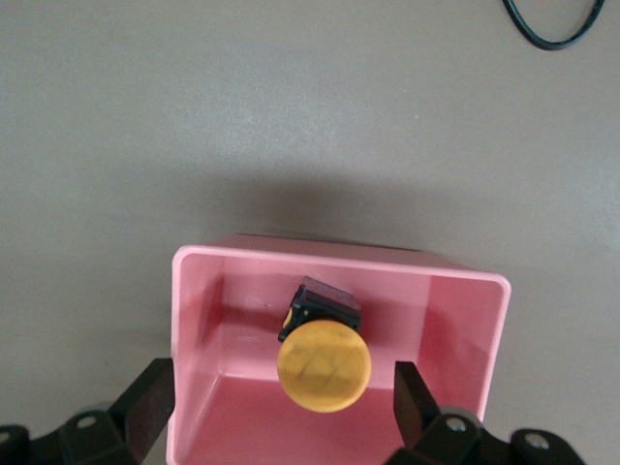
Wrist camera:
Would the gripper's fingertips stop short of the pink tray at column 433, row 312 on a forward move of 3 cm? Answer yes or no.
yes
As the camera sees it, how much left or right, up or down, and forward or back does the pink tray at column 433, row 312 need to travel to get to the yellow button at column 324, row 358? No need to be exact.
left by 7 cm; down by 0 cm; back by 8 cm
